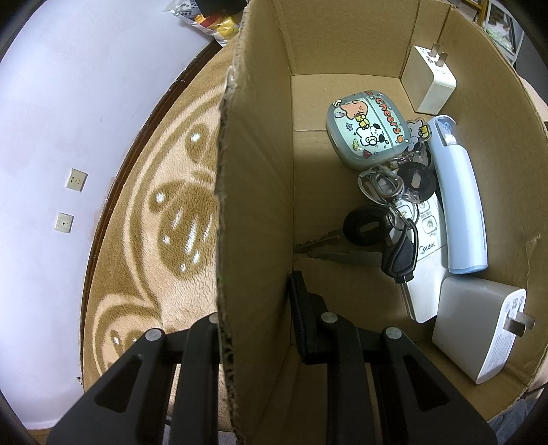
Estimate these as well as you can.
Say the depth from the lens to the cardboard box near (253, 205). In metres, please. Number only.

0.069

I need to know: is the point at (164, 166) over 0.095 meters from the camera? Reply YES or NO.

YES

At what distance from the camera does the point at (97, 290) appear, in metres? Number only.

0.231

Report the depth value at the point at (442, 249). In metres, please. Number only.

0.109

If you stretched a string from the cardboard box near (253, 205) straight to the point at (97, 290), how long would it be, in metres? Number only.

0.326

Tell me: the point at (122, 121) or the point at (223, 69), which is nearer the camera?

point at (223, 69)

